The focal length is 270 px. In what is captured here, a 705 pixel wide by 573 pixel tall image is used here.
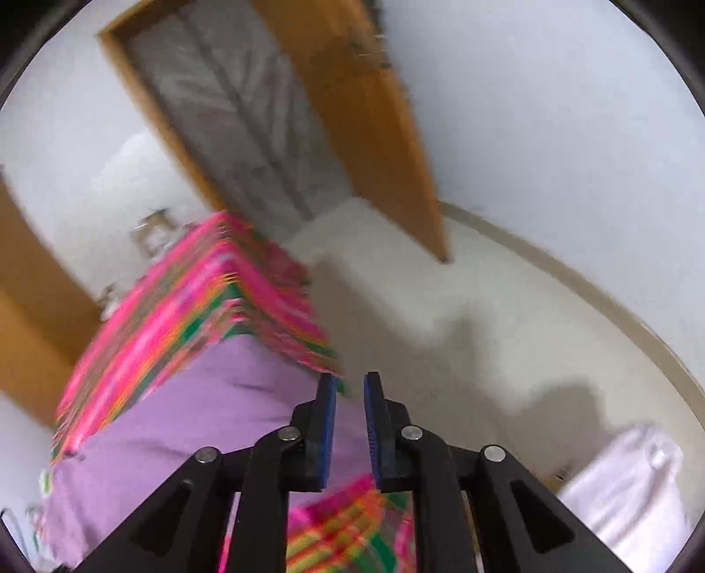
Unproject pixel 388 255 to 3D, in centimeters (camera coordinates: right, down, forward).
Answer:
(19.3, -26.4, 132.6)

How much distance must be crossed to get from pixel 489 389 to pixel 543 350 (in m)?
0.23

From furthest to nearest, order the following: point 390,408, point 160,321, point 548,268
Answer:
1. point 548,268
2. point 160,321
3. point 390,408

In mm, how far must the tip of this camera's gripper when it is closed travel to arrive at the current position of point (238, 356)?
122

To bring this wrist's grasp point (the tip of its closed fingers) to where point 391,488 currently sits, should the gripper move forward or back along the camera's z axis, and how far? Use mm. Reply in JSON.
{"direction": "back", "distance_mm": 67}

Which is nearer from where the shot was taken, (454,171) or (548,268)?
(548,268)

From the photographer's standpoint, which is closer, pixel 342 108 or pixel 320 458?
pixel 320 458

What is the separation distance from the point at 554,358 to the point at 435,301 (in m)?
0.52

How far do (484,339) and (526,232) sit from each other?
0.47 m

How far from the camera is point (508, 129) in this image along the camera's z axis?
0.63 m

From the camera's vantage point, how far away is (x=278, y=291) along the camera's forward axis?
47.5cm

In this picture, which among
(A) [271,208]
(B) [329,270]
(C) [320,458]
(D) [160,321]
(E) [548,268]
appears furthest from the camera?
(A) [271,208]

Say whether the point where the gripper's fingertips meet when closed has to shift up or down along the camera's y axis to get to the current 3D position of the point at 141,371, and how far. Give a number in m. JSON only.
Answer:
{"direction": "down", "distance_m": 0.047}

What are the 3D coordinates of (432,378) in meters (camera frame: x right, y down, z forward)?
(0.280, 0.236, 0.866)

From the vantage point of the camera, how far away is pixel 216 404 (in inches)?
7.09

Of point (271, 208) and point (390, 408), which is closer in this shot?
point (390, 408)

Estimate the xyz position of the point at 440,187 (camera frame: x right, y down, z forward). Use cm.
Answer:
(47.4, -63.3, 125.8)

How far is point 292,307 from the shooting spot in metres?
0.48

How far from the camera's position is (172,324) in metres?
0.30

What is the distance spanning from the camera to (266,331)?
0.917 feet

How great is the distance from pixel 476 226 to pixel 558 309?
1.856ft

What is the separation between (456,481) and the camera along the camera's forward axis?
0.174ft

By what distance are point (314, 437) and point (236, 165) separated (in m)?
1.78

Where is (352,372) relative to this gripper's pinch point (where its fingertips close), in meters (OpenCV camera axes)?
(0.009, 0.207, 0.886)

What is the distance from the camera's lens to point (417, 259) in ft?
4.02

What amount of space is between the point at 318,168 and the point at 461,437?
1.76 m

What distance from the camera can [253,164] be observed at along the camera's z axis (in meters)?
1.47
